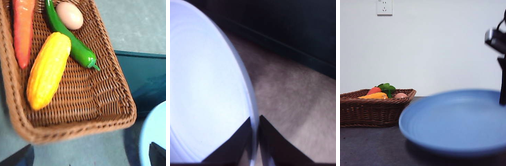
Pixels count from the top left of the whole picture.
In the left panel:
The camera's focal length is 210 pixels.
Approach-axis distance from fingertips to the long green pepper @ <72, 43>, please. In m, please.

0.284 m

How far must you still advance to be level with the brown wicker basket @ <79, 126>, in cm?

14.4 cm

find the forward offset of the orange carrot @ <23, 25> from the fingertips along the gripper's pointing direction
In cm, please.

24.5 cm

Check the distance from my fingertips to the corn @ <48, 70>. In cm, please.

20.7 cm

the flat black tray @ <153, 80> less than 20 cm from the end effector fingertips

No

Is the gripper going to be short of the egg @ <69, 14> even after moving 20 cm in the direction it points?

Yes

